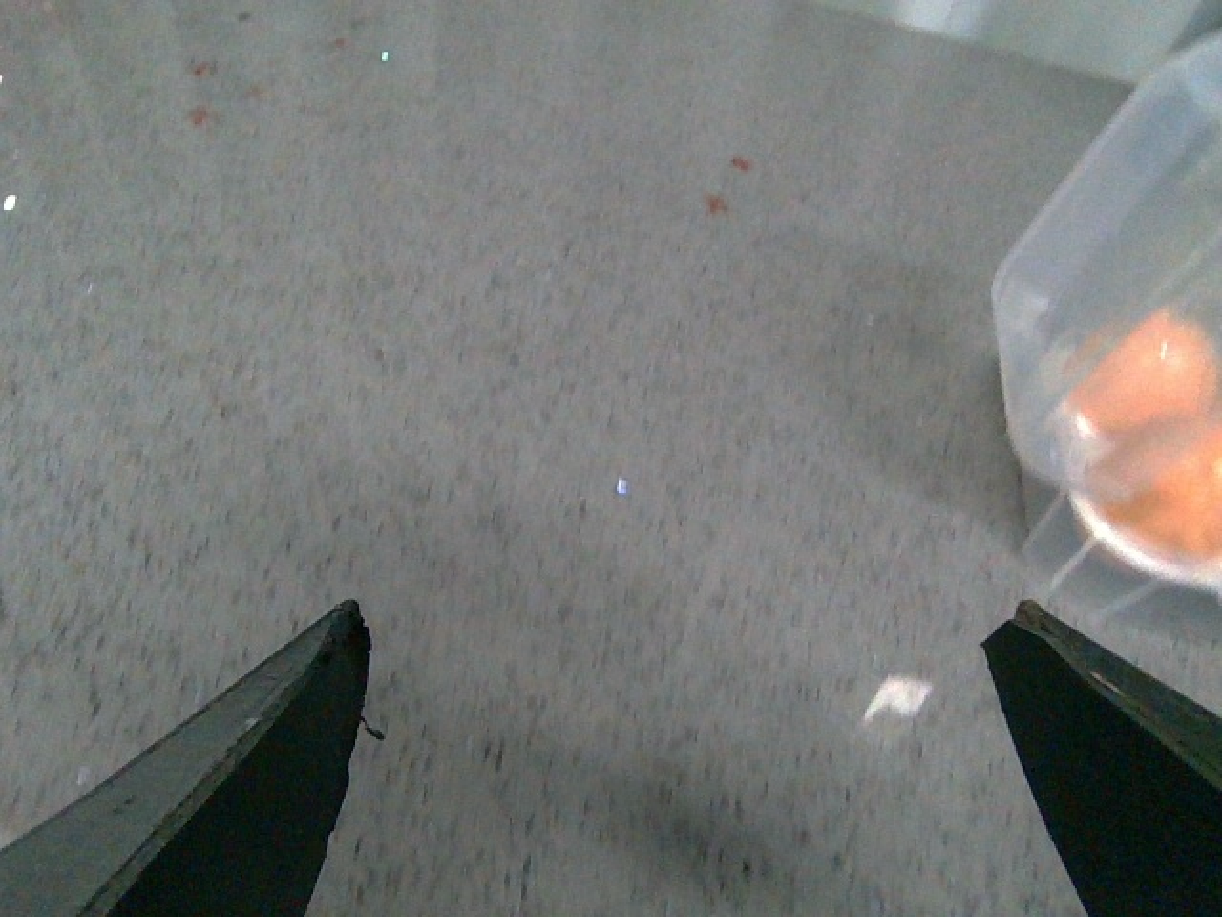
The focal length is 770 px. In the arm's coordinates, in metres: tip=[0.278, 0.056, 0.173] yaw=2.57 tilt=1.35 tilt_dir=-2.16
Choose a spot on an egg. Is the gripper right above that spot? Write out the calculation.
Egg: pixel (1159, 373)
Spot straight below the gripper: (603, 893)
Gap right in the picture ≈ 0.158 m
Gap up in the picture ≈ 0.126 m
Picture right, in the arm's axes = (cos(yaw), sin(yaw)) = (cos(2.57), sin(2.57)) = (-0.841, 0.541)
Picture up, in the arm's axes = (-sin(yaw), cos(yaw)) = (-0.541, -0.841)
Move = gap right × picture right + gap up × picture up = 0.158 × (-0.841, 0.541) + 0.126 × (-0.541, -0.841) = (-0.201, -0.020) m
Target = tip + move = (0.278, 0.056) + (-0.201, -0.020) = (0.077, 0.036) m
Distance to move = √((-0.201)² + (-0.020)²) = 0.202 m
Lined up (within 0.02 m)? 0.202 ≥ 0.02, so no
